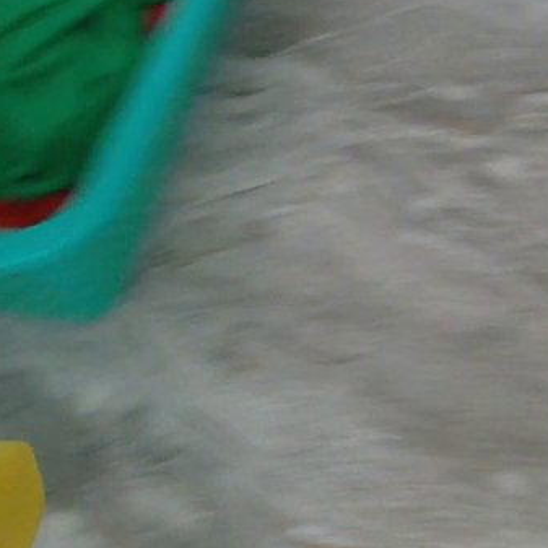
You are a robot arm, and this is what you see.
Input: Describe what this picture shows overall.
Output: A blurry view looks down at a mottled grey surface. At the upper left is part of a teal container with green and red material inside it. A bit of a yellow object shows at the lower left edge.
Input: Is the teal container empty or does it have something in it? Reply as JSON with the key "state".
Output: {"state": "has something in it"}
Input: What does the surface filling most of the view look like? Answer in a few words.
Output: Mottled grey, blurred by motion
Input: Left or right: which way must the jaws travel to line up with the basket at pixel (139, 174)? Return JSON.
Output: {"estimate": "left"}
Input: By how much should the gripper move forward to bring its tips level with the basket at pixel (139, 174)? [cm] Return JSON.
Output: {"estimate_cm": 14.5}
